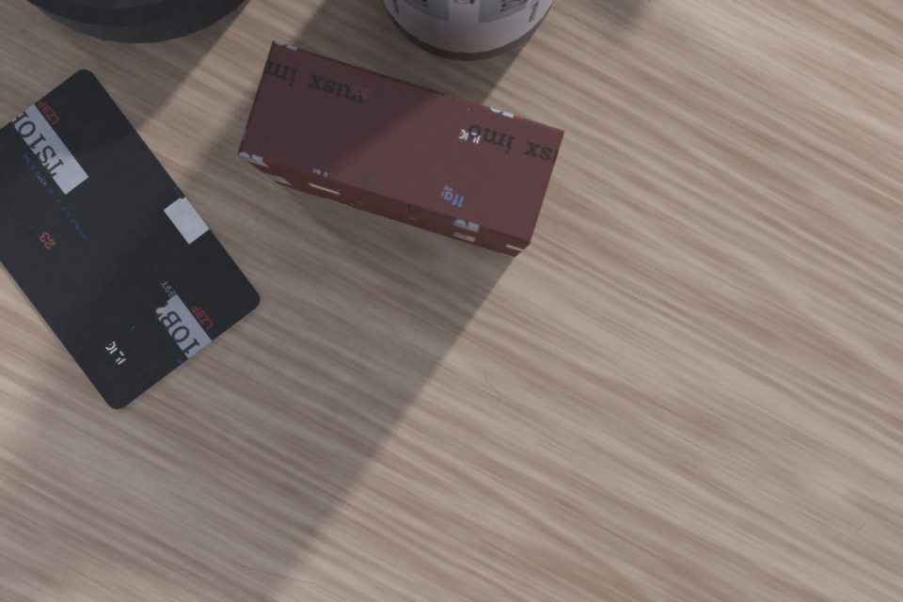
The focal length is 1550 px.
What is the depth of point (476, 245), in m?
0.443
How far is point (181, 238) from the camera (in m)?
0.448
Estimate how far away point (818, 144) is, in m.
0.449
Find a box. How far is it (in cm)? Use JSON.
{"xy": [400, 150], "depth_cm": 36.2}
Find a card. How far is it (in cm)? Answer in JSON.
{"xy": [110, 243], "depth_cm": 44.8}
